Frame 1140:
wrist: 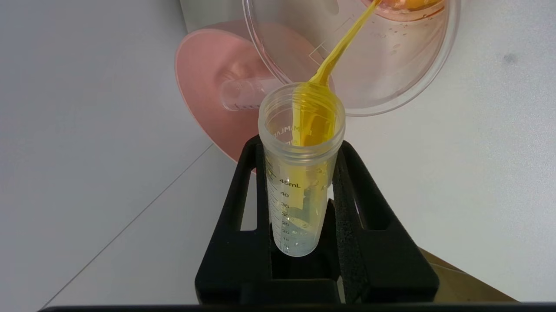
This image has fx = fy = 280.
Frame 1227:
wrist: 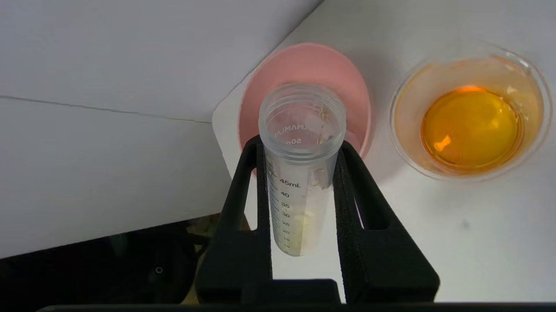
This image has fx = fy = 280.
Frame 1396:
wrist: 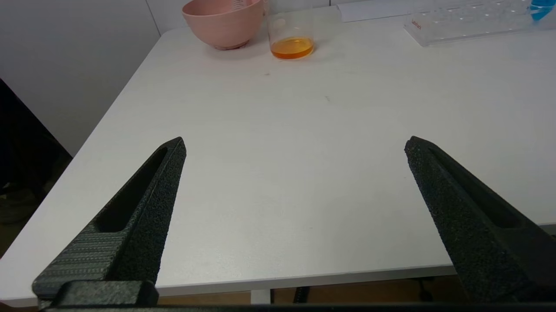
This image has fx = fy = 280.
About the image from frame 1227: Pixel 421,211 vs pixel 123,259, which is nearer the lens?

Pixel 421,211

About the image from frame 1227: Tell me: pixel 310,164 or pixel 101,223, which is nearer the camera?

Pixel 310,164

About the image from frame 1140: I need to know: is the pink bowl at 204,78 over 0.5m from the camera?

No

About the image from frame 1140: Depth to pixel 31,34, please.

0.201m

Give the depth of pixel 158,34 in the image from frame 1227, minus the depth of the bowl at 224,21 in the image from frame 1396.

-0.175m

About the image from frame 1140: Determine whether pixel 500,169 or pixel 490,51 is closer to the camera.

Pixel 490,51

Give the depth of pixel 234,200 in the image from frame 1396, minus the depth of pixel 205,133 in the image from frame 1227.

-0.220m

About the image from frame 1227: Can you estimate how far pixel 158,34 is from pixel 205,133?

0.222m

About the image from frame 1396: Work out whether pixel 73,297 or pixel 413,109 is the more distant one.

Pixel 413,109

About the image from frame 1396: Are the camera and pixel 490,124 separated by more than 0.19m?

Yes

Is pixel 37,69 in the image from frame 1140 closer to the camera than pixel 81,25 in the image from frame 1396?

Yes

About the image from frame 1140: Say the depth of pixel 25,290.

0.284m

